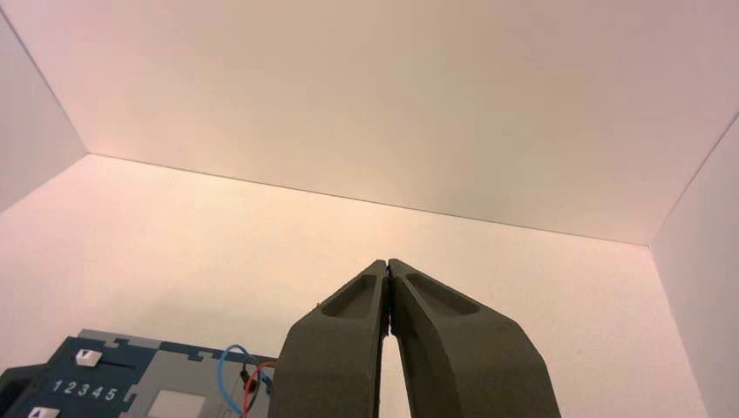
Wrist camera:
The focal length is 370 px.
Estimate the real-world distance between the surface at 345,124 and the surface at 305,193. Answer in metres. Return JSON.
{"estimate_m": 0.170}

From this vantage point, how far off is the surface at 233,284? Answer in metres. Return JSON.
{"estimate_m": 0.554}

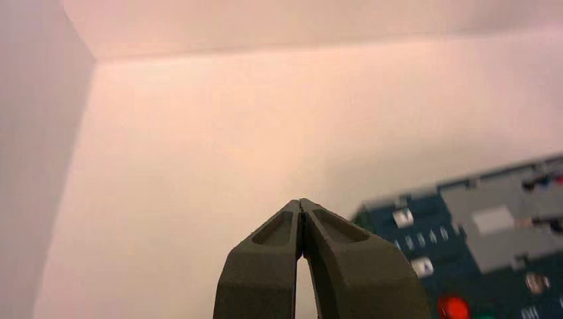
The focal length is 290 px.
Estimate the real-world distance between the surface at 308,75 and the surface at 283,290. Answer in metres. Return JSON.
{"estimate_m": 0.523}

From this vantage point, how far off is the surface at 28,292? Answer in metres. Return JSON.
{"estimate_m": 0.364}

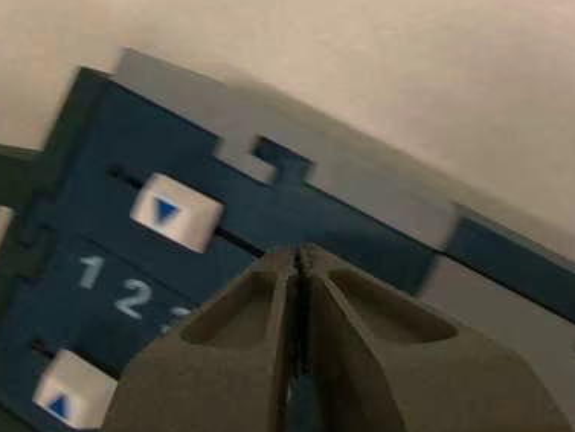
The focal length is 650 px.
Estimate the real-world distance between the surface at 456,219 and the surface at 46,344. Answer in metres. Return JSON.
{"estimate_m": 0.117}

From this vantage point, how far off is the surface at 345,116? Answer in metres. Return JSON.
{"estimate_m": 0.248}

